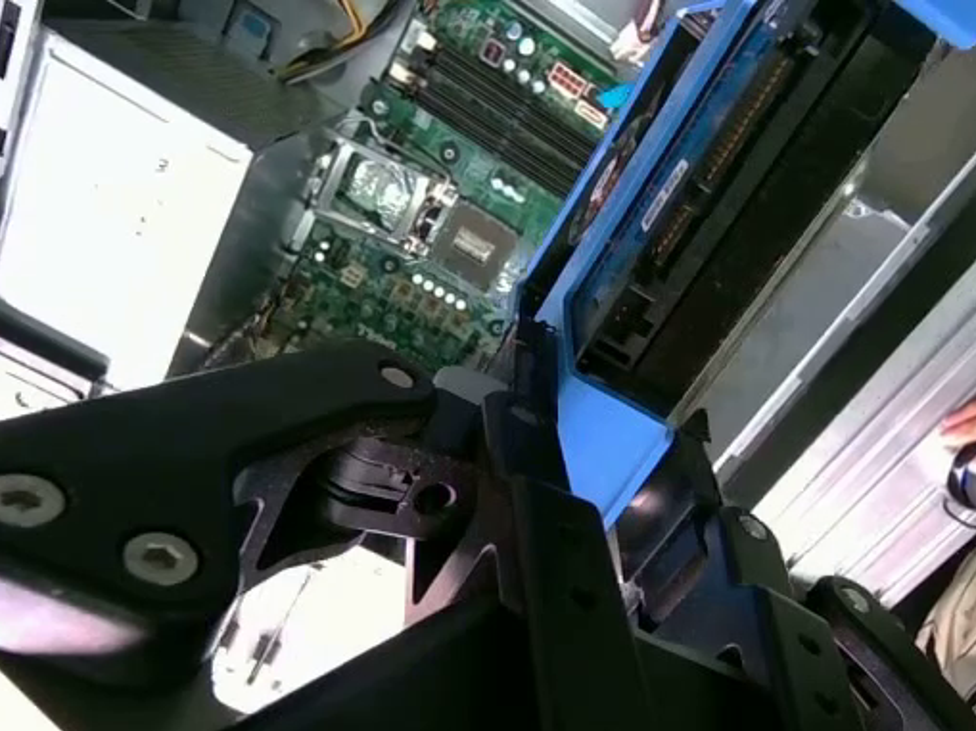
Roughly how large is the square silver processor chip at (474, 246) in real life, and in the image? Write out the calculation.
Real span ~ 4.3 cm
Edges: (441, 225), (504, 265)
Span in pixels = sqrt((504 - 441)**2 + (265 - 225)**2) = 75 px
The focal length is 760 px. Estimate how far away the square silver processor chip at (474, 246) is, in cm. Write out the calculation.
Depth = focal length * real span / span in pixels = 760 * 4.3 / 75 = 43.6 cm
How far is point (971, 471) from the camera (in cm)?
50.1
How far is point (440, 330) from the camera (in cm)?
47.0
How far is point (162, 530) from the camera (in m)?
0.068
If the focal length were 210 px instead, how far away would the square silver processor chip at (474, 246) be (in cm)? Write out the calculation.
Depth = focal length * real span / span in pixels = 210 * 4.3 / 75 = 12.0 cm
